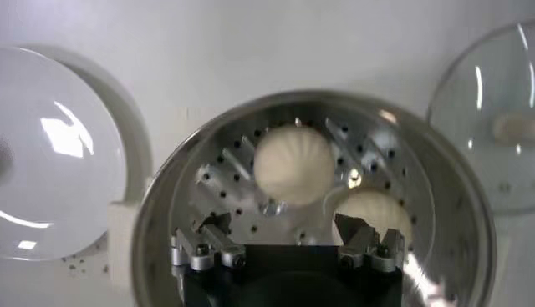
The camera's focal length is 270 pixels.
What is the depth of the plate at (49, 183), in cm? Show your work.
Actual span ≈ 29.4 cm
Edge pixels: (63, 66), (63, 256)
Span in pixels = 256 − 66 = 190 px
Depth = focal length × actual span / span in pixels = 270 × 29.4 / 190 = 41.8 cm
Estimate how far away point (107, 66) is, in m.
0.393
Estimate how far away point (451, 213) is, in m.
0.255
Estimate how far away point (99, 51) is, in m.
0.389
